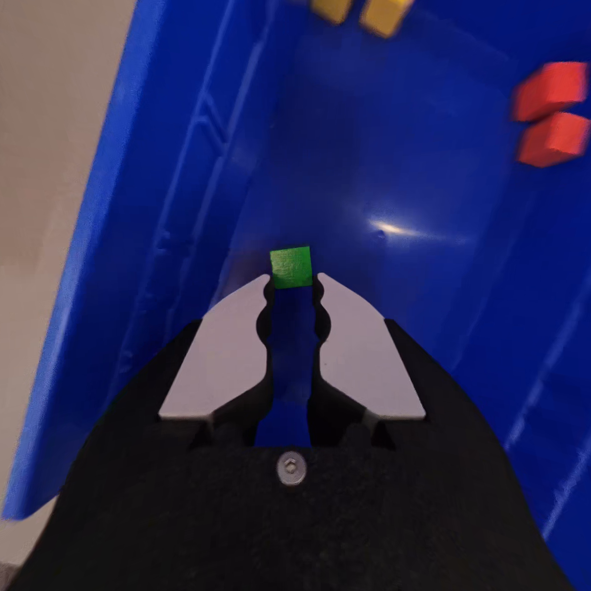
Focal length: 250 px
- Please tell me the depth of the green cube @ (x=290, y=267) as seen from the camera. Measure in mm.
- 128 mm
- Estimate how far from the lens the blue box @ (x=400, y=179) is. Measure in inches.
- 6.4 in
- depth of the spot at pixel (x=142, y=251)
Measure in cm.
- 8.2 cm
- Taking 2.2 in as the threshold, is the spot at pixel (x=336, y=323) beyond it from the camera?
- yes
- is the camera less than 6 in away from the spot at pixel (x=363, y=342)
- yes
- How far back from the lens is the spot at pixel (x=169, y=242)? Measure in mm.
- 94 mm
